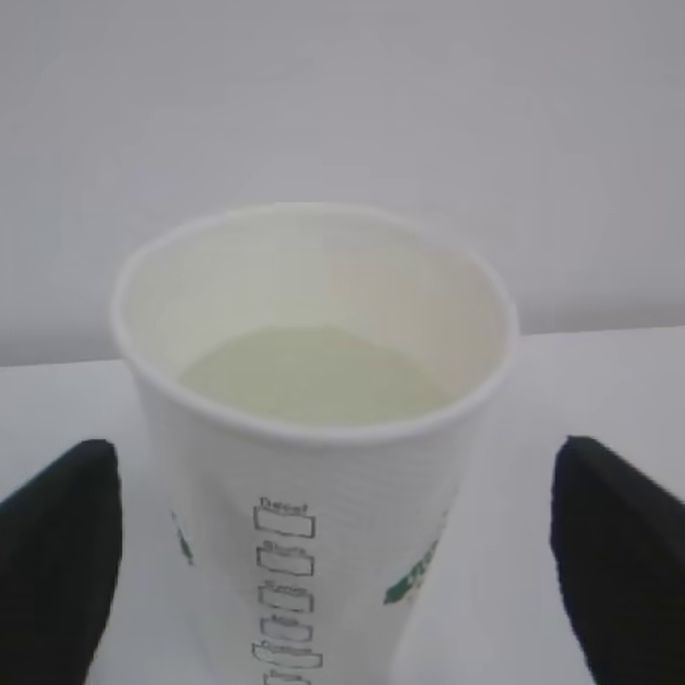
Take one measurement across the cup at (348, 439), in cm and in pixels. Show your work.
True size ≈ 11.1 cm
Edge pixels: (279, 205), (404, 626)
Size in pixels = √((404 - 279)² + (626 - 205)²) = 439 px
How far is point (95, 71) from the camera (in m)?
0.275
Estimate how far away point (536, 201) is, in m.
0.337
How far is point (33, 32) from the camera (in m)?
0.264
